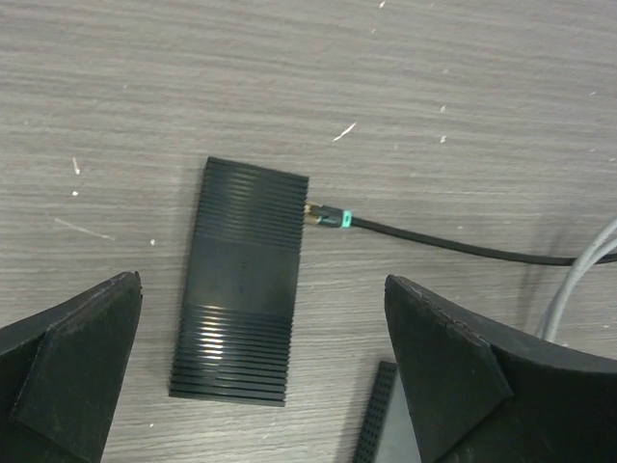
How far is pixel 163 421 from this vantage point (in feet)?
0.764

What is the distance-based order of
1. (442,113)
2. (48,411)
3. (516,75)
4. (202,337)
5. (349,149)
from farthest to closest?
(516,75) → (442,113) → (349,149) → (202,337) → (48,411)

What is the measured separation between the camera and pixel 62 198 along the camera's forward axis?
239 millimetres

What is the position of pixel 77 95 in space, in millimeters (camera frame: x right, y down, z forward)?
(-148, -87, 254)

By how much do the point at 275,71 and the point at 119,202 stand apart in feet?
0.479

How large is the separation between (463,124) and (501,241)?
9.8 centimetres

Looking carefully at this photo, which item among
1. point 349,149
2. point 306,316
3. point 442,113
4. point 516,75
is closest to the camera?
point 306,316

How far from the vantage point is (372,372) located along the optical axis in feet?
0.921

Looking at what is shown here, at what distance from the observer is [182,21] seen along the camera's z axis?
11.33 inches

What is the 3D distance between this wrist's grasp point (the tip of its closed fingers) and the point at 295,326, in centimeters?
13.0

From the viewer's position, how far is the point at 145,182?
0.257 meters

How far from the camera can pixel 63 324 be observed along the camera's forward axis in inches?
3.56

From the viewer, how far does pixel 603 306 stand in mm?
357

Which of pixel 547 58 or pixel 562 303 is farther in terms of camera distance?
pixel 547 58

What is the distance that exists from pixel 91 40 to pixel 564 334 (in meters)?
0.406

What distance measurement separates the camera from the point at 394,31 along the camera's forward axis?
0.347 metres

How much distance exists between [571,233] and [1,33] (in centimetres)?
44.6

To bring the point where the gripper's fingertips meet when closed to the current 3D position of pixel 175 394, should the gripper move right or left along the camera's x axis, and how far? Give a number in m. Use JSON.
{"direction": "left", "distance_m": 0.054}

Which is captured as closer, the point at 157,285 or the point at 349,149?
the point at 157,285

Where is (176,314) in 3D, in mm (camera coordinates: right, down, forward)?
(-80, 51, 247)

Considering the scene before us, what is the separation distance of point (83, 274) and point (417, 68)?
293 millimetres

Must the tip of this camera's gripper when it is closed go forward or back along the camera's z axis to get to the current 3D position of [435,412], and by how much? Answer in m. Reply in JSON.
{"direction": "back", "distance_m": 0.039}

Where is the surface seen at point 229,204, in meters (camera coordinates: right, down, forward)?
(-0.047, -0.016, 0.245)

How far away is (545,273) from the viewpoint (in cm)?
34.5

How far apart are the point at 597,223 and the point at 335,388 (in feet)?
0.890

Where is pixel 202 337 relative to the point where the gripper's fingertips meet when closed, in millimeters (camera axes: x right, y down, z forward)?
(-42, 40, 77)

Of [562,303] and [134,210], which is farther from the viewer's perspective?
[562,303]
